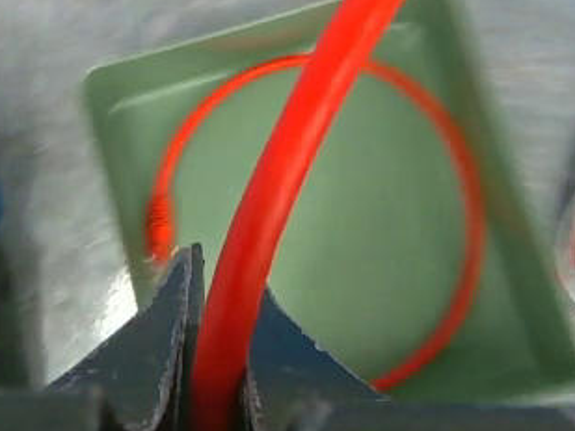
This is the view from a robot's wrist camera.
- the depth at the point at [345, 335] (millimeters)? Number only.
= 379
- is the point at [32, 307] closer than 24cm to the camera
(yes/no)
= no
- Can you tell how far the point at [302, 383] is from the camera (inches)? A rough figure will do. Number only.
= 3
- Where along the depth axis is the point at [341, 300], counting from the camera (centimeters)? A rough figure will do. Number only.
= 38
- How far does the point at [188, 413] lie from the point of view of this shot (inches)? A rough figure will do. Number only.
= 3
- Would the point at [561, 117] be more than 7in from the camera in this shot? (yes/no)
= yes
